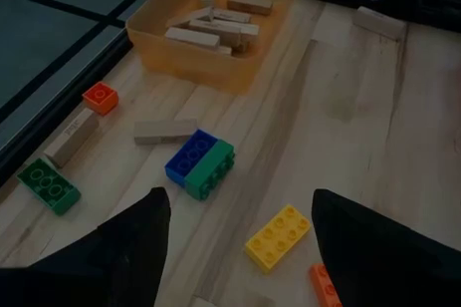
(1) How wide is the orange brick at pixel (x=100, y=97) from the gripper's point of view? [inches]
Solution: Best guess: 1.5 in.
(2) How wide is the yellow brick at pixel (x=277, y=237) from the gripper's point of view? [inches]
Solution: Best guess: 1.2 in.
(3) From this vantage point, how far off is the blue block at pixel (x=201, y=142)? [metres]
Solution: 0.365 m, roughly.
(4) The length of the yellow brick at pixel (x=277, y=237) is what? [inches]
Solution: About 2.5 in.
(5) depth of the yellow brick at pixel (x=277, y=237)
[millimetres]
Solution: It's about 308 mm away.
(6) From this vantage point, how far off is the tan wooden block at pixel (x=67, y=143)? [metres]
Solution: It's roughly 0.366 m from the lens.
